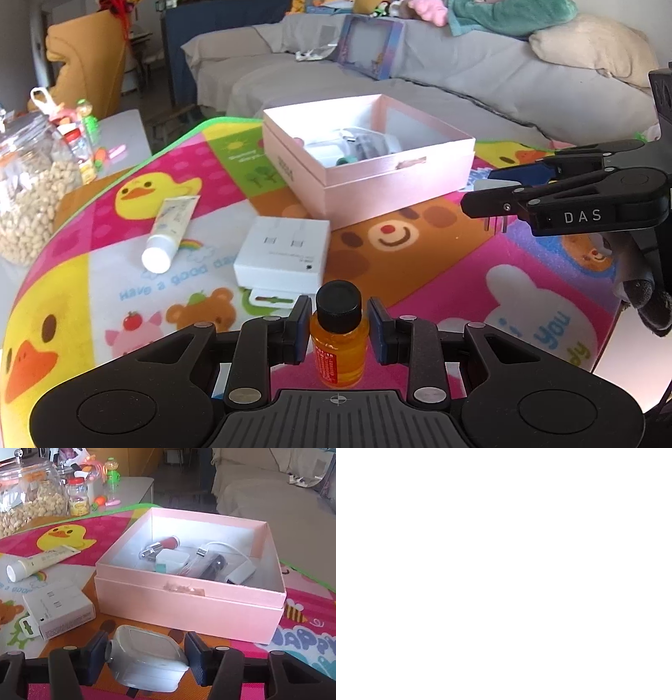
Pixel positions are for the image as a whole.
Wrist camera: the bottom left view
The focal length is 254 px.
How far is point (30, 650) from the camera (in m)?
0.24
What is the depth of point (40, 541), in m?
0.46
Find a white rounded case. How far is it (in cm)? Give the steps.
Pixel: (147, 658)
Edge pixels: (110, 651), (186, 671)
Size in the image = sqrt((186 - 110)^2 + (671 - 651)^2) = 79 px
Real size ≈ 3.9 cm
Distance from the camera = focal length * real size / size in the image = 254 * 3.9 / 79 = 12.5 cm
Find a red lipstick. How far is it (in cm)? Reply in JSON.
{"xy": [163, 546], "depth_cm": 40.0}
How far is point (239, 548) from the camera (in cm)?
39.7
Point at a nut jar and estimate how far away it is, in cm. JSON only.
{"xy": [24, 502], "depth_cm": 68.5}
